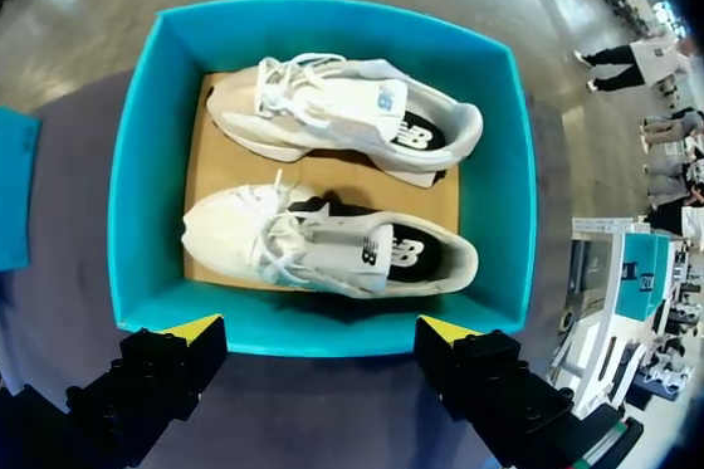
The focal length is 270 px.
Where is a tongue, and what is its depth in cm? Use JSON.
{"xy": [358, 260], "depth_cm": 19.7}
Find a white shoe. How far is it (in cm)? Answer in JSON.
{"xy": [299, 106], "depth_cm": 21.2}
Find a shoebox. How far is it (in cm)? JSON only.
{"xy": [196, 40], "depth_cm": 22.0}
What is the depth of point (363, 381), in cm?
31.7
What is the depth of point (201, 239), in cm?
23.6
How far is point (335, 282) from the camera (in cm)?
19.5
